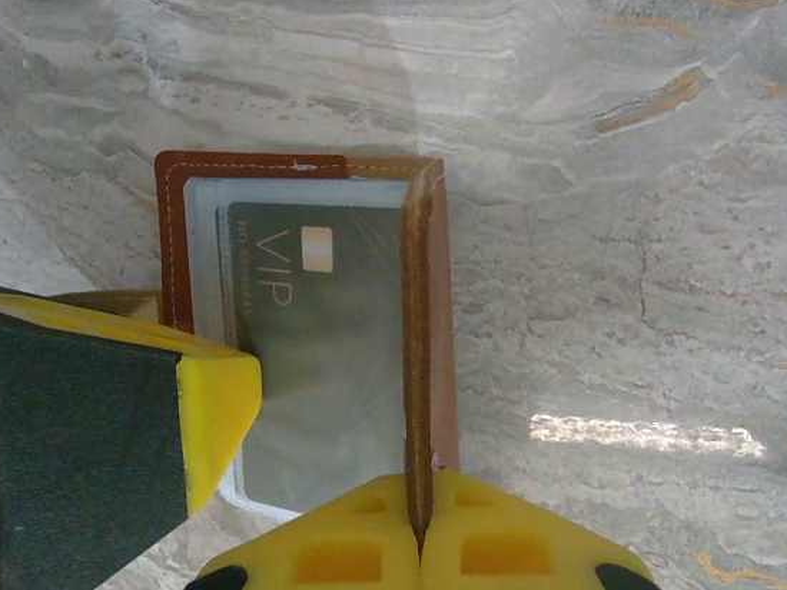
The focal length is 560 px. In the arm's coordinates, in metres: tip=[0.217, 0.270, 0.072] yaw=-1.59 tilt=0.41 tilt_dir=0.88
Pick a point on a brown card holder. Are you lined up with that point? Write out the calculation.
Brown card holder: at (427, 456)
Going straight down, the gripper lands at: (489, 386)
Offset right in the image ≈ 0.006 m, ignoring height (the point only appears left of the landing spot because of the viewpoint)
Offset up in the image ≈ 0.015 m, ignoring height (the point only appears below the landing spot because of the viewpoint)
Image right, in the arm's axes = (cos(yaw), sin(yaw)) = (cos(-1.59), sin(-1.59)) = (-0.019, -1.000)
Image up, in the arm's axes = (-sin(yaw), cos(yaw)) = (1.000, -0.019)
Move = offset right × image right + offset up × image up = 0.006 × (-0.019, -1.000) + 0.015 × (1.000, -0.019) = (0.015, -0.006) m
Target = tip + move = (0.217, 0.270) + (0.015, -0.006) = (0.232, 0.264) m
Length of the move = √(0.015² + (-0.006)²) = 0.016 m
Lined up (within 0.02 m)? 0.016 < 0.02, so yes
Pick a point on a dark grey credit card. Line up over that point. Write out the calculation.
Dark grey credit card: at (312, 281)
Going straight down, the gripper lands at: (489, 386)
Offset right in the image ≈ -0.043 m
Offset up in the image ≈ 0.029 m
Image right, in the arm's axes = (cos(yaw), sin(yaw)) = (cos(-1.59), sin(-1.59)) = (-0.019, -1.000)
Image up, in the arm's axes = (-sin(yaw), cos(yaw)) = (1.000, -0.019)
Move = offset right × image right + offset up × image up = -0.043 × (-0.019, -1.000) + 0.029 × (1.000, -0.019) = (0.030, 0.042) m
Target = tip + move = (0.217, 0.270) + (0.030, 0.042) = (0.247, 0.312) m
Length of the move = √(0.030² + 0.042²) = 0.052 m
Lined up before moving (within 0.02 m)? 0.052 ≥ 0.02, so no
